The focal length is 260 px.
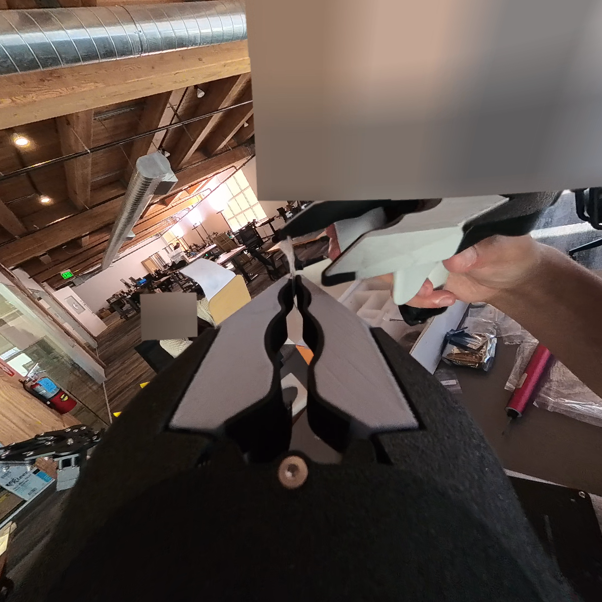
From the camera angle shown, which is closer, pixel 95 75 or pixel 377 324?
pixel 377 324

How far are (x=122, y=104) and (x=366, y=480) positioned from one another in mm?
5157

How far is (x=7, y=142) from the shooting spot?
122.66 inches

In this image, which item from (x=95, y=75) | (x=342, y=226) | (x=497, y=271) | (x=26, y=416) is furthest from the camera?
(x=95, y=75)

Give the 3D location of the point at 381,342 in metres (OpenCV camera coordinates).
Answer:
(0.027, 0.014, 0.090)

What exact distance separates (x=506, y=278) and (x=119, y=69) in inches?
123.02

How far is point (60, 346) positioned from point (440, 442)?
253.03 inches

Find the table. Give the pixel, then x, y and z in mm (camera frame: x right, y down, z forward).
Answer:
(542,440), at (307, 177, 337)

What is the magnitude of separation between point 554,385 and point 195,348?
0.506 metres

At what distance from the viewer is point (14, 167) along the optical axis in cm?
361.7

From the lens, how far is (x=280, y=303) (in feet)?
0.356

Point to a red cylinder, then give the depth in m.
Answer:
(527, 379), 0.391 m

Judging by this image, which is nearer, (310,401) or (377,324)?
(310,401)

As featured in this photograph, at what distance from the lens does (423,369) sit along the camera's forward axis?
80 millimetres

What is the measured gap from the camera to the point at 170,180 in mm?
4270

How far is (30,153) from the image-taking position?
3.539 metres

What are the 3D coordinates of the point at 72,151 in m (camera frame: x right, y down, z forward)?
(-3.134, -2.042, 3.561)

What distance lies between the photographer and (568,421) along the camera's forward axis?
34.1 cm

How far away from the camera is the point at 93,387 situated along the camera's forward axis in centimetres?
428.4
